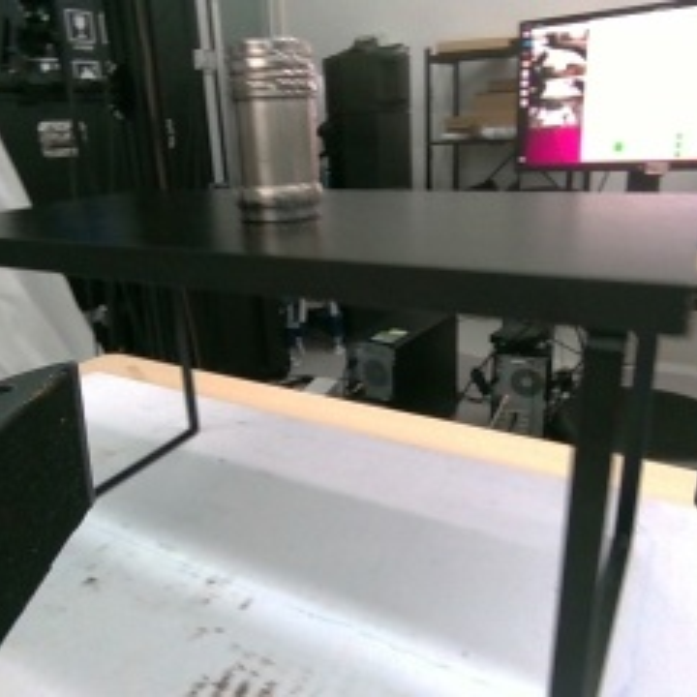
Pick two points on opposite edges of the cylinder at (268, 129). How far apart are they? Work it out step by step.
Real span ≈ 3.4 cm
Endpoints: (239, 131), (314, 127)
Span in pixels = √((314 - 239)² + (131 - 127)²) = 75 px
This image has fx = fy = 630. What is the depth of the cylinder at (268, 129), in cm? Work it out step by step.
Depth = focal length × real span / span in pixels = 630 × 3.4 / 75 = 28.6 cm
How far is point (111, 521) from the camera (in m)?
0.450
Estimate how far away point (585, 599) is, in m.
0.201
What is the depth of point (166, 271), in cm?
25.0
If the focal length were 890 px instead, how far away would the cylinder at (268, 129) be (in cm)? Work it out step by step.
Depth = focal length × real span / span in pixels = 890 × 3.4 / 75 = 40.3 cm
